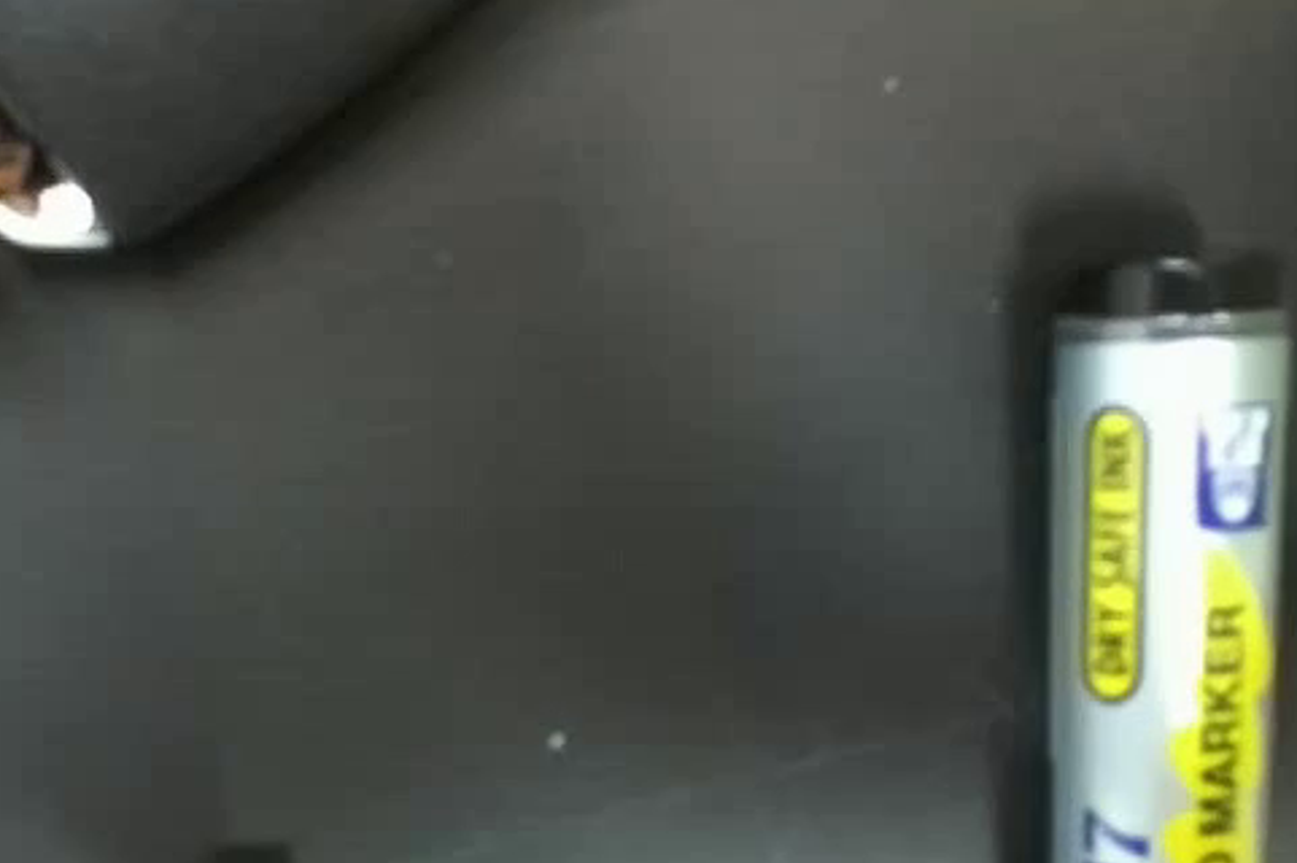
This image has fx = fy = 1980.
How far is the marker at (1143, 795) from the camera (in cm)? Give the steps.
True size ≈ 1.8 cm
Edge pixels: (1046, 794), (1267, 797)
Size in pixels = √((1267 − 1046)² + (797 − 794)²) = 221 px
Distance = focal length × true size / size in pixels = 1980 × 1.8 / 221 = 16.1 cm
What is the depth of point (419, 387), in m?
0.171
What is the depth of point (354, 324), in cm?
16.9
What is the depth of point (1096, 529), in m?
0.164
